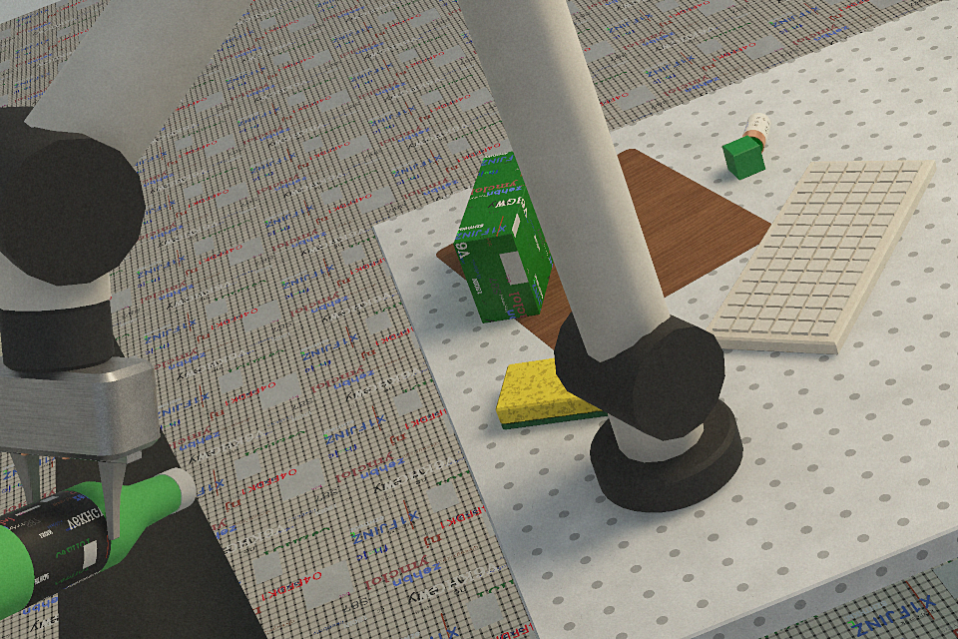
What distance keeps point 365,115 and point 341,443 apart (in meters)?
1.428

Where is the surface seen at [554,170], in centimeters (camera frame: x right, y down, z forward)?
(5.5, -10.8, 125.4)

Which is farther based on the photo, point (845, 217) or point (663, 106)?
point (663, 106)

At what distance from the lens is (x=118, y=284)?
4069 millimetres

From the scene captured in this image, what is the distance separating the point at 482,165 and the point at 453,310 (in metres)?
0.156

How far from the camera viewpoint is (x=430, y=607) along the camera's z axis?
2762 millimetres

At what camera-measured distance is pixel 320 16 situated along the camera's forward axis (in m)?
5.133

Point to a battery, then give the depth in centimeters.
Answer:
(757,129), 183.1 centimeters

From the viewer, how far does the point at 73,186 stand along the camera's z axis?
1.062 meters

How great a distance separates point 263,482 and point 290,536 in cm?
19.4

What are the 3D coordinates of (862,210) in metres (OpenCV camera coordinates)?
(0.367, -0.104, 1.651)

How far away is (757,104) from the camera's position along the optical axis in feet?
6.332

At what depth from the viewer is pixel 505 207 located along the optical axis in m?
1.703

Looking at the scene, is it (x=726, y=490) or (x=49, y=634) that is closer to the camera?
(x=726, y=490)

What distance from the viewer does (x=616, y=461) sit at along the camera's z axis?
1416mm

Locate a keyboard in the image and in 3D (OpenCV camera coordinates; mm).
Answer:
(821,257), at (319, -58, 1606)

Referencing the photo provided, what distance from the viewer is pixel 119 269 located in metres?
4.135

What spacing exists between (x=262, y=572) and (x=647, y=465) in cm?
168.4
